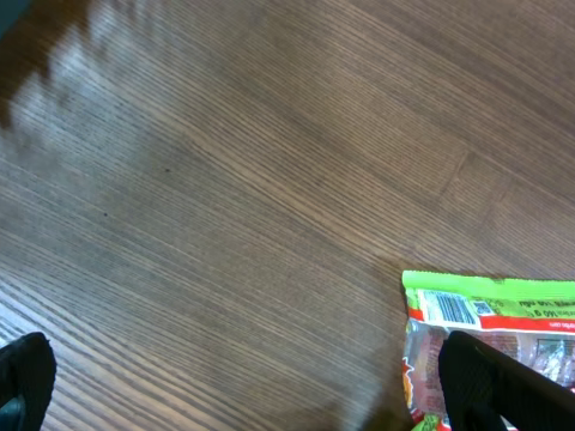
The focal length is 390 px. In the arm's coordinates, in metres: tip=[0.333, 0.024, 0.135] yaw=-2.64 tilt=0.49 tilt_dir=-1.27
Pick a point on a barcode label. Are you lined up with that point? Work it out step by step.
Barcode label: at (448, 311)
Spot straight below the gripper: (222, 276)
Error right in the picture ≈ 0.149 m
Error up in the picture ≈ -0.024 m
Picture right, in the arm's axes = (cos(yaw), sin(yaw)) = (cos(-2.64), sin(-2.64)) = (-0.877, -0.481)
Picture up, in the arm's axes = (-sin(yaw), cos(yaw)) = (0.481, -0.877)
Move = error right * picture right + error up * picture up = 0.149 * (-0.877, -0.481) + (-0.024) * (0.481, -0.877) = (-0.142, -0.051) m
New position = tip + move = (0.333, 0.024) + (-0.142, -0.051) = (0.191, -0.027) m
Length of the move = sqrt((-0.142)^2 + (-0.051)^2) = 0.151 m
Lined up (within 0.02 m)? 0.151 >= 0.02, so no
